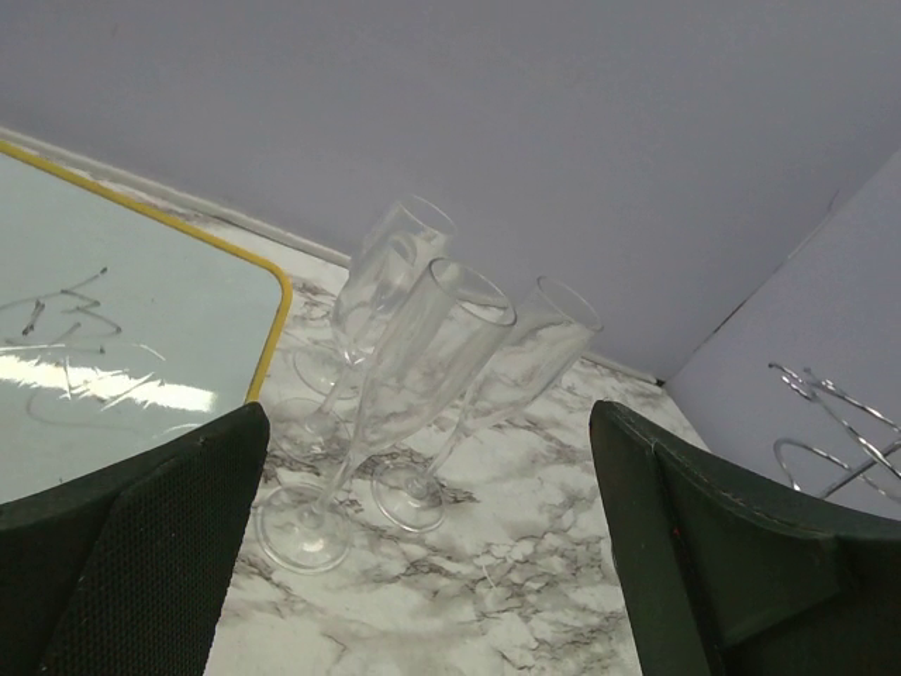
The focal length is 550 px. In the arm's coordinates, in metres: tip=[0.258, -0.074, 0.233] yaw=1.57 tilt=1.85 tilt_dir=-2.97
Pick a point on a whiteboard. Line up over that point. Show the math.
Whiteboard: at (142, 323)
Where the gripper would land: below the picture
Offset right in the picture ≈ -0.106 m
Offset up in the picture ≈ 0.130 m
Picture right, in the arm's axes = (cos(yaw), sin(yaw)) = (cos(1.57), sin(1.57)) = (0.001, 1.000)
Picture up, in the arm's axes = (-sin(yaw), cos(yaw)) = (-1.000, 0.001)
Move = offset right · picture right + offset up · picture up = -0.106 · (0.001, 1.000) + 0.130 · (-1.000, 0.001) = (-0.130, -0.106) m
Target = tip + move = (0.258, -0.074) + (-0.130, -0.106) = (0.128, -0.180) m
Length of the move = √((-0.130)² + (-0.106)²) = 0.168 m
Lined up before the move (within 0.02 m)? 0.168 ≥ 0.02, so no
